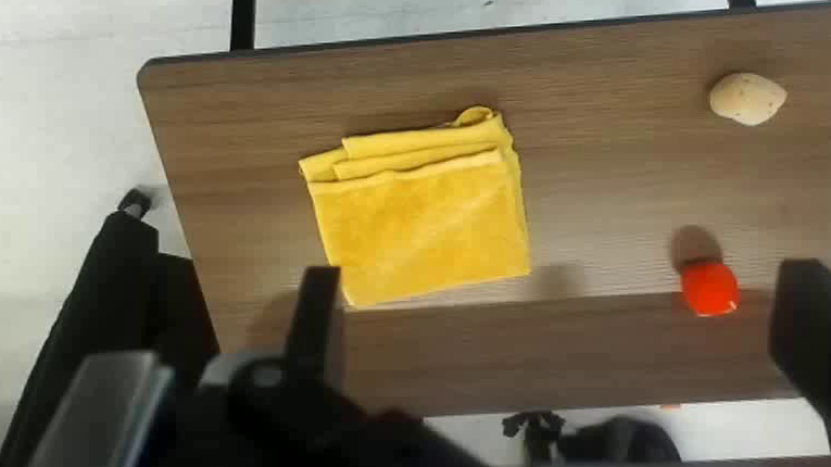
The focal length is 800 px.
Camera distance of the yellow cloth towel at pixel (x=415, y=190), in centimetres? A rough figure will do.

about 70 centimetres

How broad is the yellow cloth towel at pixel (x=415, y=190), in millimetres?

about 186 millimetres

